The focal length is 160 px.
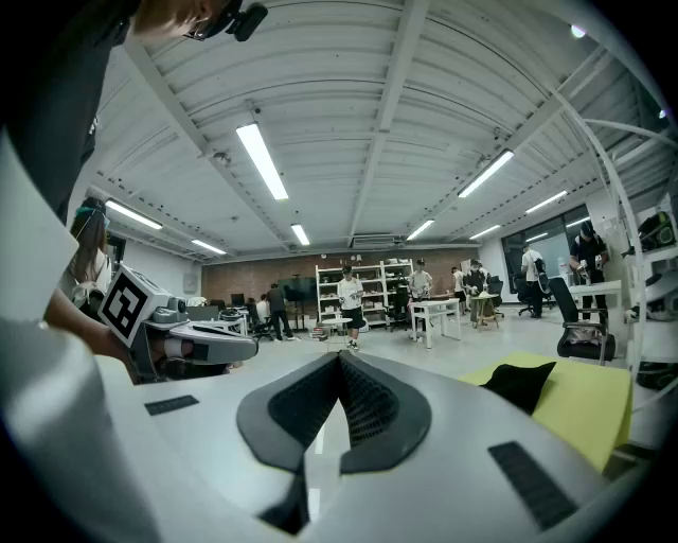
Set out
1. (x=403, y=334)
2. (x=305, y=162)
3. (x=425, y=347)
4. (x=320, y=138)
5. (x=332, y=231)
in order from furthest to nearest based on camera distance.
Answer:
(x=332, y=231)
(x=403, y=334)
(x=425, y=347)
(x=305, y=162)
(x=320, y=138)

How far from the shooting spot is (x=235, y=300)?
4.555m

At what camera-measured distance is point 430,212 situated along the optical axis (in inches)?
140.16

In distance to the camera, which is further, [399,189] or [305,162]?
[399,189]

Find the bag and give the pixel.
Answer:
(524, 383)

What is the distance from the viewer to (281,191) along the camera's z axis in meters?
1.851

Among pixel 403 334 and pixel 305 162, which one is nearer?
pixel 305 162

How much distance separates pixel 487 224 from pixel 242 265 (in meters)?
7.772

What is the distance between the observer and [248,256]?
4.772 meters

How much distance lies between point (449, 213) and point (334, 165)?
333.3 centimetres

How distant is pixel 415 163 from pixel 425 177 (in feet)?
1.474

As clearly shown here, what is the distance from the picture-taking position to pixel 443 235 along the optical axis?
5.039 m

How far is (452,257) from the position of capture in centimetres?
503.5

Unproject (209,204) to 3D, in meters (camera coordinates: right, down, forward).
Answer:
(-2.434, -1.295, 2.354)

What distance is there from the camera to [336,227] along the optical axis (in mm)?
4200

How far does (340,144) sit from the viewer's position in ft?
5.580

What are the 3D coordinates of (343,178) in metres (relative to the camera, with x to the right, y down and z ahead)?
(0.048, -1.532, 2.365)

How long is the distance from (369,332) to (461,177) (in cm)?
410.6
